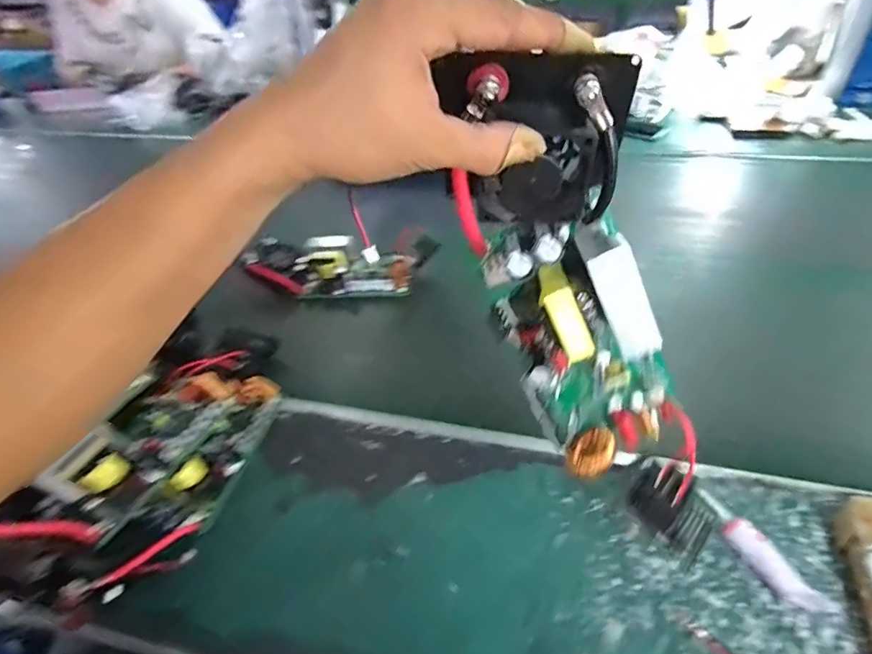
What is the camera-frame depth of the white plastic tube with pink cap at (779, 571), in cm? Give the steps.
Edges: (726, 521), (821, 613)
Actual size across the view ≈ 12.1 cm
Apparent size = √((821 - 726)² + (613 - 521)²) = 132 px
Focal length ≈ 480 px
Depth = focal length · actual size / apparent size = 480 · 12.1 / 132 = 44.0 cm
